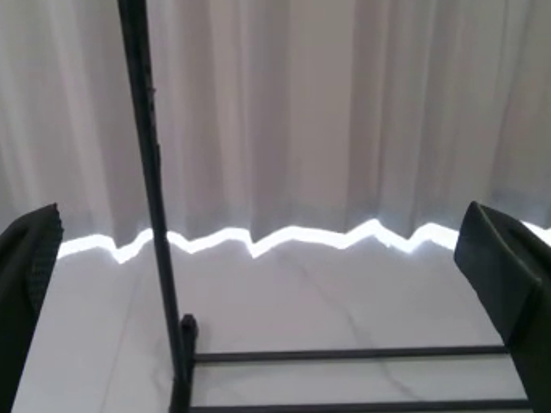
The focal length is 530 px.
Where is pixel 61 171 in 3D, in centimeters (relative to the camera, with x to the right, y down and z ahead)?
(-62.8, -10.4, 147.2)

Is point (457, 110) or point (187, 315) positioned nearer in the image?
point (187, 315)

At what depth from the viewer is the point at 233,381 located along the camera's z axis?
3.365 feet

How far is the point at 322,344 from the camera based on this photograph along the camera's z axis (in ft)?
3.718

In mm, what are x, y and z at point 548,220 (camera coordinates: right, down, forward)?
(792, 46, 1627)

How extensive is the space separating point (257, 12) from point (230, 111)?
0.851 ft

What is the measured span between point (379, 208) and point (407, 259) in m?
0.215

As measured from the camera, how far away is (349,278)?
4.410 feet

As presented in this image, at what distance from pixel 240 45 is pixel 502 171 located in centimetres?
80.6

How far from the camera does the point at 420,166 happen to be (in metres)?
1.492

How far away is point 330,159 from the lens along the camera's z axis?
1473 millimetres

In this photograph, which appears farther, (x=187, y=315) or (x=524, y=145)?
(x=524, y=145)

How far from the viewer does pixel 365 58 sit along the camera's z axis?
4.409ft

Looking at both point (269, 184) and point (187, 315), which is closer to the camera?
point (187, 315)

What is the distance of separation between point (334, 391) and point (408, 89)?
792mm

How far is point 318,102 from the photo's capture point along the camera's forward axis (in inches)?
54.64

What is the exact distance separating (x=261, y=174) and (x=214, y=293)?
37.3 centimetres

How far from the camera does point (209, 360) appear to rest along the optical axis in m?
1.067

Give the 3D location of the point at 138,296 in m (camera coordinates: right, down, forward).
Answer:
(-0.341, 0.223, 1.252)

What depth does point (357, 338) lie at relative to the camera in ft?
3.795

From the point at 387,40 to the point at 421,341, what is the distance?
2.347 feet
